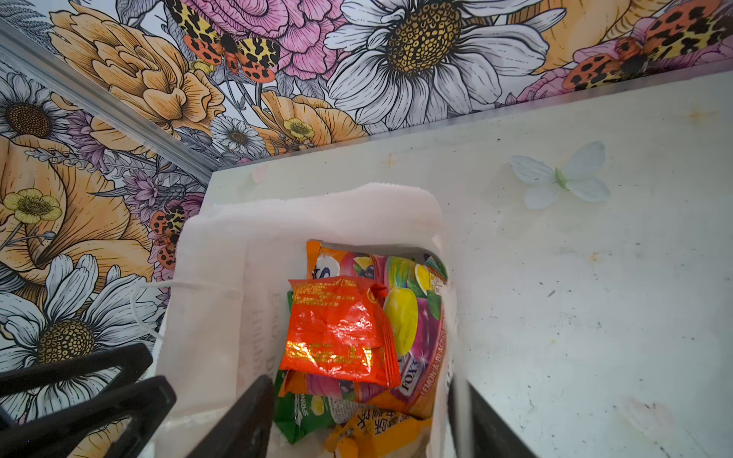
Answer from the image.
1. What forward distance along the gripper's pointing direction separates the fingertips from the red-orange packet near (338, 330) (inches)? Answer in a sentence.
The axial distance from the jaws to the red-orange packet near (338, 330) is 3.2 inches.
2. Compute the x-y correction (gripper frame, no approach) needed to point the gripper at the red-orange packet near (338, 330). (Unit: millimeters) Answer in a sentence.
It's 14 millimeters to the left and 52 millimeters down in the gripper's frame.
